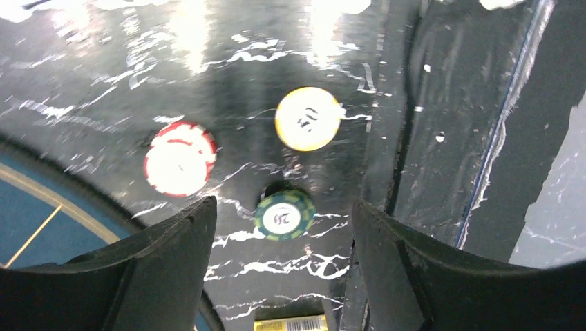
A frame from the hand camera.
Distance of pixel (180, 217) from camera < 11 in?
Yes
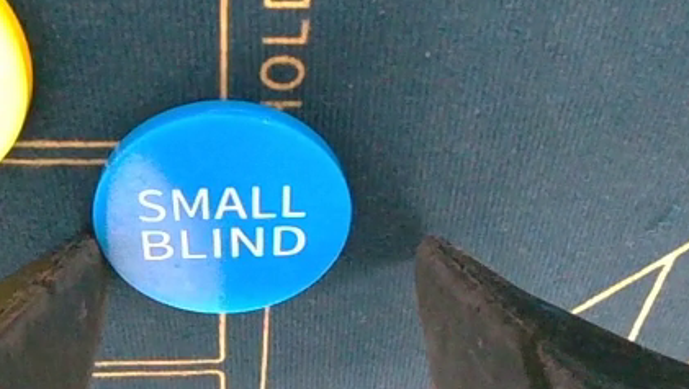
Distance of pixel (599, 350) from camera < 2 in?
No
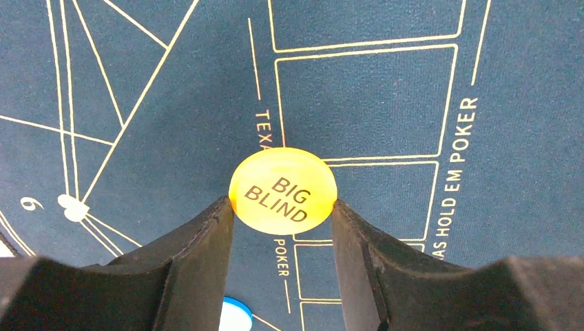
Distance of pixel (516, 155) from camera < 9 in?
Yes
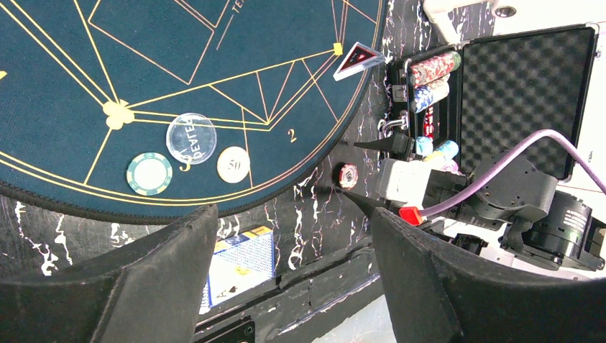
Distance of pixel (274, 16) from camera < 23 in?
Yes
